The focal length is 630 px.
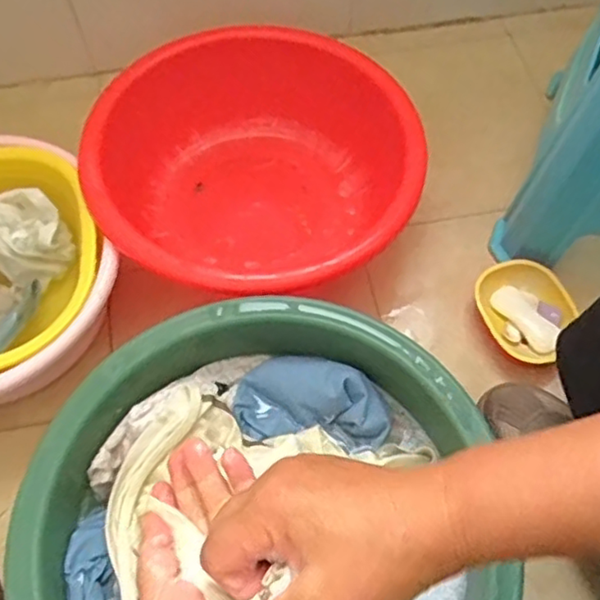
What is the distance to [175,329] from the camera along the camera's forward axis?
1.831 feet

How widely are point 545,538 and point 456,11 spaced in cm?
91.1

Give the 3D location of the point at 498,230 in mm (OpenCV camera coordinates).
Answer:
(242, -84, 763)

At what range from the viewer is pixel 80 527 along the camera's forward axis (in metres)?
0.520

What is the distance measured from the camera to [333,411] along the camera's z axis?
0.564 meters

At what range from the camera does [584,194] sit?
2.062 feet

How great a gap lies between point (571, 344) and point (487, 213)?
0.933 feet

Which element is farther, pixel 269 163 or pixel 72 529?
pixel 269 163

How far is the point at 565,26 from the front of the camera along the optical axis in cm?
98.2

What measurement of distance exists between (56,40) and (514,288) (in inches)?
27.74

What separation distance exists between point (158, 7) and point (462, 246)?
0.538 meters

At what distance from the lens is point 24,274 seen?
65.1 centimetres

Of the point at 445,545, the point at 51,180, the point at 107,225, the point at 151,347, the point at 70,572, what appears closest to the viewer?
the point at 445,545

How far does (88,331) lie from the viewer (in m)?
0.601

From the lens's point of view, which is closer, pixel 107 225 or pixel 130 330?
pixel 107 225

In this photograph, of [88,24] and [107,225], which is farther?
[88,24]

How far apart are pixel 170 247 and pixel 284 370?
258 millimetres

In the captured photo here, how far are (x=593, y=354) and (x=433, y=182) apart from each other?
35.4 centimetres

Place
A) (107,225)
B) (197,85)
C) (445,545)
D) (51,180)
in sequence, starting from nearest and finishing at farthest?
(445,545)
(107,225)
(51,180)
(197,85)

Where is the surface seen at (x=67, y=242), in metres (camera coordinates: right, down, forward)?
(-0.248, -0.062, 0.668)

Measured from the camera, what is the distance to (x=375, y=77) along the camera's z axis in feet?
2.423

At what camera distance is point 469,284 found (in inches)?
28.75

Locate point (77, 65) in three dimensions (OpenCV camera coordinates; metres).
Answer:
(-0.325, -0.342, 0.915)
